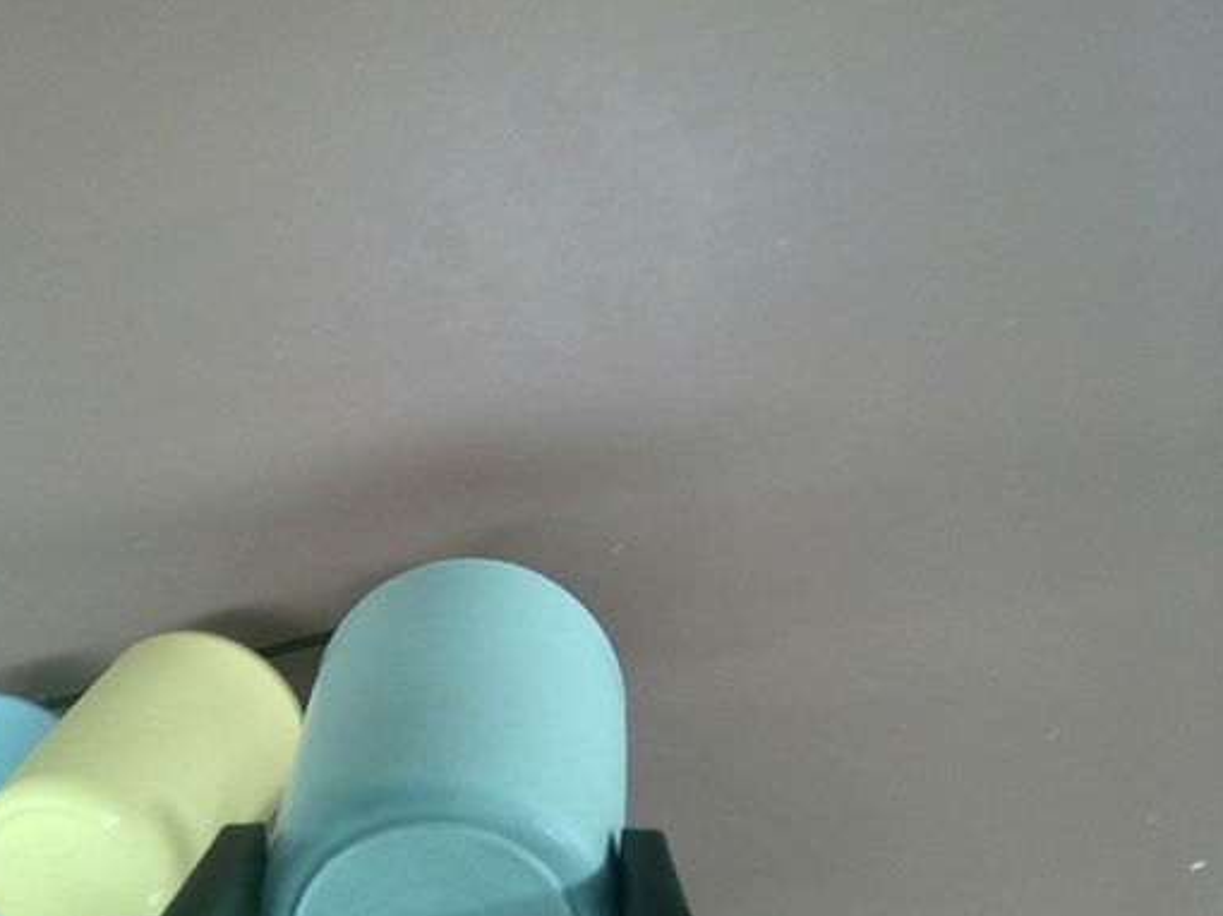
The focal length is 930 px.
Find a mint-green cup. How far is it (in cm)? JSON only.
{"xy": [456, 845], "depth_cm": 13.5}
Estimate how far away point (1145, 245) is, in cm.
36.6
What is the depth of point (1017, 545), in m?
0.390
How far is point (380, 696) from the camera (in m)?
0.162
